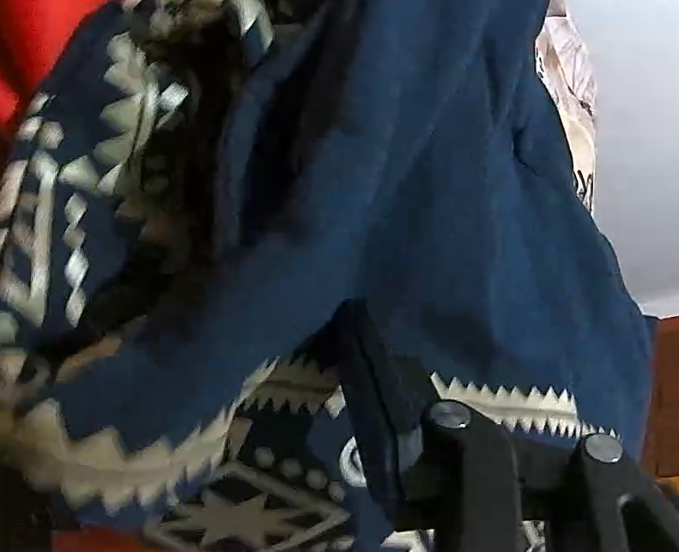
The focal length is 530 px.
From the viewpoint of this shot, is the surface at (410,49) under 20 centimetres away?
yes
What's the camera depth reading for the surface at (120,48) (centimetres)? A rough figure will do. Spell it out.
eight centimetres
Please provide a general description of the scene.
A large piece of fabric with plain areas and decorative light-coloured patterns hangs in loose folds across most of the view. A mechanical gripper extends from the lower right and meets the fabric. Parts of other items and a pale surface are visible around the edges.
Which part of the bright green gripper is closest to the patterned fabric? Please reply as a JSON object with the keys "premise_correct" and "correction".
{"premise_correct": false, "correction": "The gripper is black, not bright green."}
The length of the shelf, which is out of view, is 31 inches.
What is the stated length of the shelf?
The stated length of the shelf is 31 inches.
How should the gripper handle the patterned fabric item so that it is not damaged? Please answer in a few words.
Pinch a fold gently; avoid tugging.
